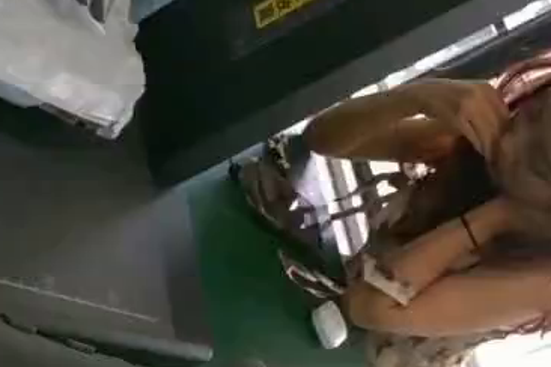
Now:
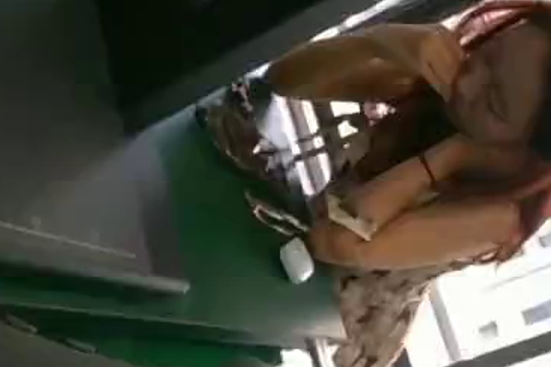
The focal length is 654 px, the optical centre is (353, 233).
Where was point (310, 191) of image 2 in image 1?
[346, 252]
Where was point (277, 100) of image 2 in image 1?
[315, 157]
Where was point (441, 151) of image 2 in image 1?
[483, 213]
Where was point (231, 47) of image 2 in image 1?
[266, 102]
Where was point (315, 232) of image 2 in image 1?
[350, 295]
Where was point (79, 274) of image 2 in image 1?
[95, 338]
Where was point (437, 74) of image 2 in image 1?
[478, 133]
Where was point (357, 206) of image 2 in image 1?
[394, 269]
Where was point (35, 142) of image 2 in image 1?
[59, 196]
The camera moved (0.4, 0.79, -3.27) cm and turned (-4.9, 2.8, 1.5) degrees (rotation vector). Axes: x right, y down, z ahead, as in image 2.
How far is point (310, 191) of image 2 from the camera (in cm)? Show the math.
In image 1: (346, 252)
Lens distortion: small
Without the rotation = (346, 252) rotated by (4.9, -2.8, -1.5) degrees = (314, 197)
Shift in y = 197 - 191 = 6 px, too small to triangulate
Depth ≈ 92.5 cm
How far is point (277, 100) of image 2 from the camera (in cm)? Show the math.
In image 1: (315, 157)
Lens distortion: small
Without the rotation = (315, 157) rotated by (4.9, -2.8, -1.5) degrees = (279, 101)
Shift in x = 279 - 277 = 2 px, too small to triangulate
Depth ≈ 99.8 cm
